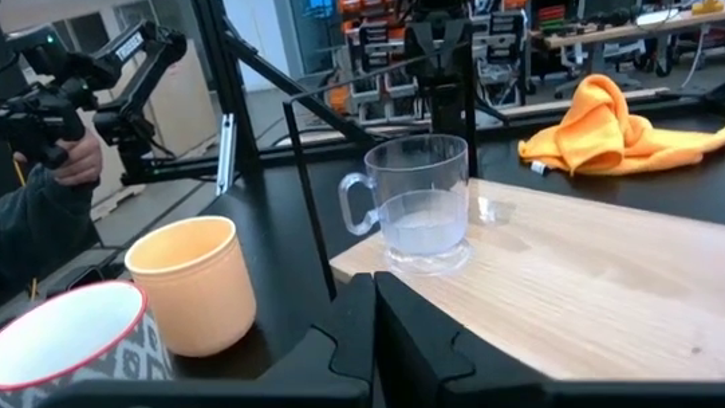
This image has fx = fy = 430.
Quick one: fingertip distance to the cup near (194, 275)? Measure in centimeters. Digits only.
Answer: 23.0
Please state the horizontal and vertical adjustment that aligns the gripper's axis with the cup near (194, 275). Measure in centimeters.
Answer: left 10.7 and down 9.5
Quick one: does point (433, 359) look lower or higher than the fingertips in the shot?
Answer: lower
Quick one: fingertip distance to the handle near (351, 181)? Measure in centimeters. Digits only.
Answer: 18.9
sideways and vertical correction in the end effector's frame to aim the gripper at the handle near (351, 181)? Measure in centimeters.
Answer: right 0.5 and down 2.6
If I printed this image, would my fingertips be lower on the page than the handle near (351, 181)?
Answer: yes
